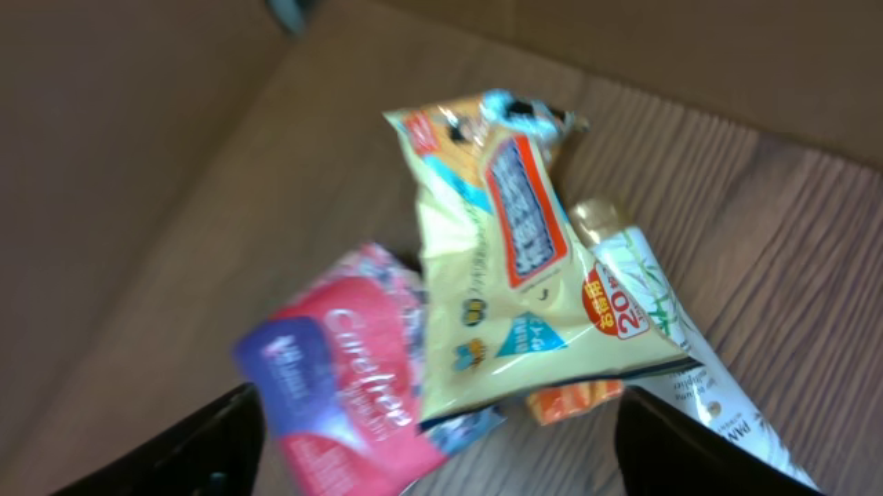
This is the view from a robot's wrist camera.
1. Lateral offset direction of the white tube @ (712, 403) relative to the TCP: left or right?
Right.
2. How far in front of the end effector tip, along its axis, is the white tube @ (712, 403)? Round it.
I'd say 5 in.
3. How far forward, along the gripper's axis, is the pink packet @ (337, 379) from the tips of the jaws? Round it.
Estimated 5 in.
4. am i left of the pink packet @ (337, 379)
no
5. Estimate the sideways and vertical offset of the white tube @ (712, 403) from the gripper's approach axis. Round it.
The in-plane displacement from the gripper axis to the white tube @ (712, 403) amounts to 6 in to the right and 4 in down.
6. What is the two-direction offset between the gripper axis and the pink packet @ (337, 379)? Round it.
Move the gripper 2 in to the left and 4 in down.
